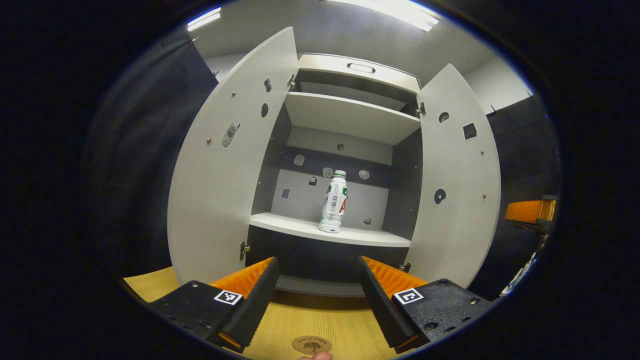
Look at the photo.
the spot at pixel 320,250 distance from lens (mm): 592
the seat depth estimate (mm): Not in view.
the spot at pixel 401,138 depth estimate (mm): 599
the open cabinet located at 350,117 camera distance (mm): 548
